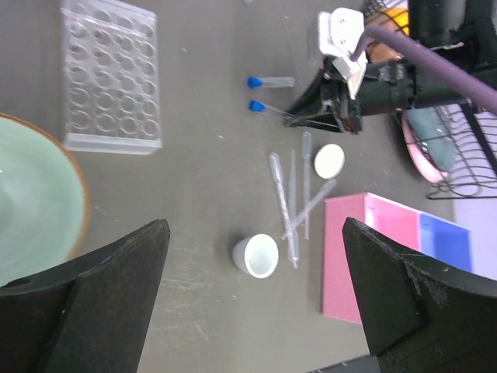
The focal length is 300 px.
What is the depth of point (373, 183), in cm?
55.1
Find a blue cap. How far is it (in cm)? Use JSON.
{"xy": [254, 81], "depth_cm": 39.1}
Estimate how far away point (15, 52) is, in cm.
24.6
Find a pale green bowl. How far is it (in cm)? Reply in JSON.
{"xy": [43, 190], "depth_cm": 22.0}
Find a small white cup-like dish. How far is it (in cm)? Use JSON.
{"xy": [256, 252], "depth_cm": 34.8}
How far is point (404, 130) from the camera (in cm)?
58.7
